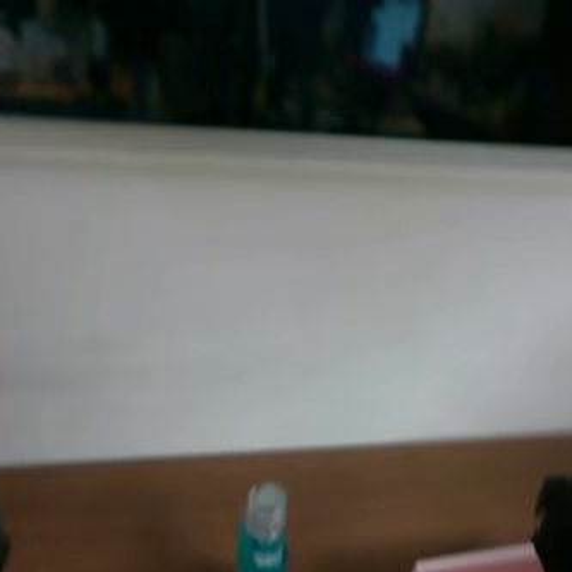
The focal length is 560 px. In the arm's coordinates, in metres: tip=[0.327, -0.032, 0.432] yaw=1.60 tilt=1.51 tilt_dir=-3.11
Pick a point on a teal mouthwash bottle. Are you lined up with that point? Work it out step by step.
Teal mouthwash bottle: pixel (261, 548)
Where the gripper would land, going straight down: below the image
Error right in the image ~ 0.019 m
Error up in the image ~ 0.219 m
Image right, in the arm's axes = (cos(yaw), sin(yaw)) = (cos(1.60), sin(1.60)) = (-0.029, 1.000)
Image up, in the arm's axes = (-sin(yaw), cos(yaw)) = (-1.000, -0.029)
Move = error right * image right + error up * image up = 0.019 * (-0.029, 1.000) + 0.219 * (-1.000, -0.029) = (-0.220, 0.013) m
New position = tip + move = (0.327, -0.032) + (-0.220, 0.013) = (0.107, -0.019) m
Distance to move = sqrt((-0.220)**2 + 0.013**2) = 0.220 m
Lined up (within 0.02 m)? 0.220 >= 0.02, so no
